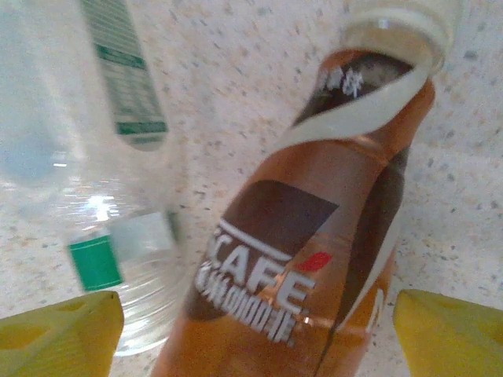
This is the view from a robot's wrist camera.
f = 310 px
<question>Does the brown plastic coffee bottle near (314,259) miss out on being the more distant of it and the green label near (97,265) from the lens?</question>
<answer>yes</answer>
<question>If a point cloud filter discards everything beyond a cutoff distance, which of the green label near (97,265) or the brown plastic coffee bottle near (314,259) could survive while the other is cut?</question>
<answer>the brown plastic coffee bottle</answer>
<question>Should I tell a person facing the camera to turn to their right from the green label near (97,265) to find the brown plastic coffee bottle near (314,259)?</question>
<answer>no</answer>
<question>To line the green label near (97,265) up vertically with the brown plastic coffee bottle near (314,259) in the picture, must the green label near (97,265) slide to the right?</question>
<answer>yes</answer>
